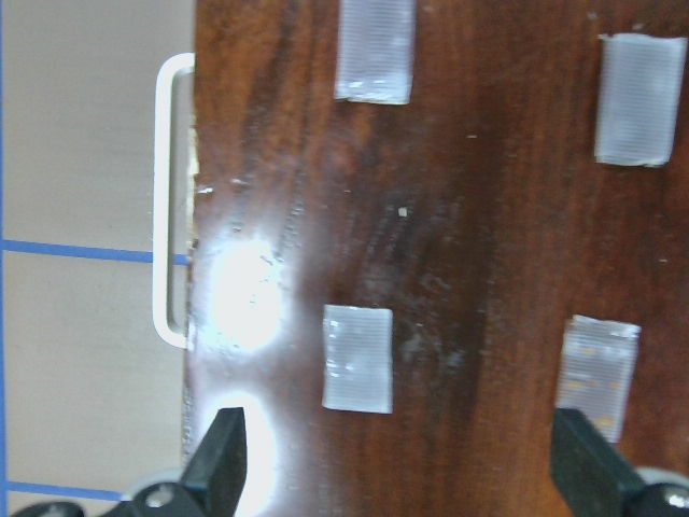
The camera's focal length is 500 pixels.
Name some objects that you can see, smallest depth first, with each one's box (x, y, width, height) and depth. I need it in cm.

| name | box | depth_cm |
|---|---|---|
| clear tape strip | [594, 33, 93, 134] | 22.6 |
| clear tape strip | [335, 0, 81, 104] | 22.7 |
| clear tape strip | [556, 316, 85, 127] | 24.2 |
| clear tape strip | [323, 305, 69, 109] | 24.2 |

